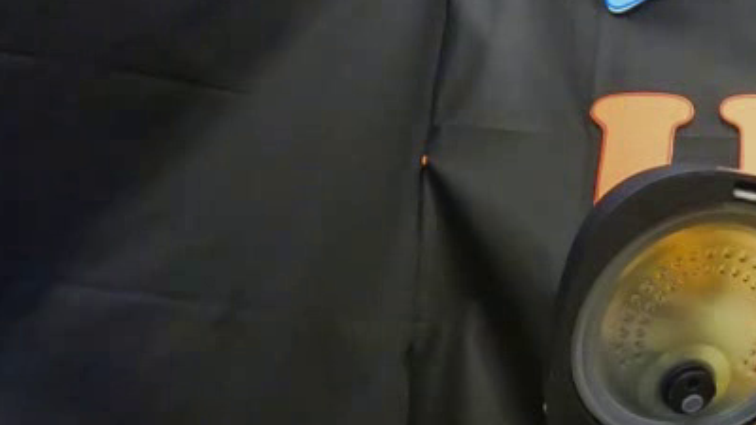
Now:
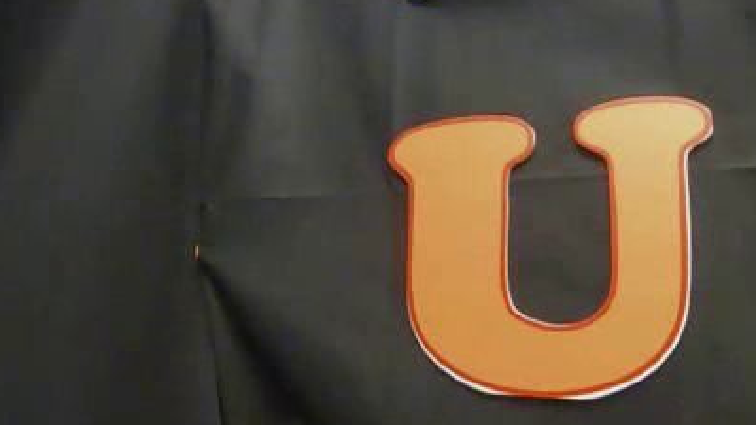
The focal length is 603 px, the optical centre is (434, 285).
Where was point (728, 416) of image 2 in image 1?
out of view
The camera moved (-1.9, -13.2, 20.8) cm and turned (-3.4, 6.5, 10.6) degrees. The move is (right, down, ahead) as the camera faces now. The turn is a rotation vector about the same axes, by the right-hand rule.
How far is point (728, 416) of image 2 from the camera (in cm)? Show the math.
Same point in image 1: out of view, so can't triangulate
Depth by eye ≈ 41.0 cm
